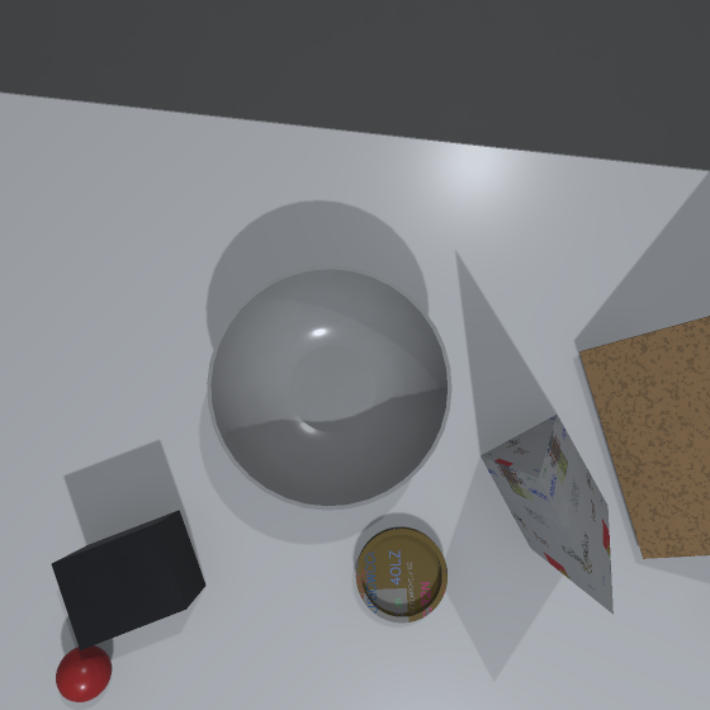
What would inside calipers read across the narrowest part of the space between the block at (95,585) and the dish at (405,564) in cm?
Around 12 cm
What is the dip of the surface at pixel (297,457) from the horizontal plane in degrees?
Around 46°
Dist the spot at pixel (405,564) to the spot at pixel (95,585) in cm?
Around 23 cm
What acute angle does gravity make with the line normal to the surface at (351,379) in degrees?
Around 0°
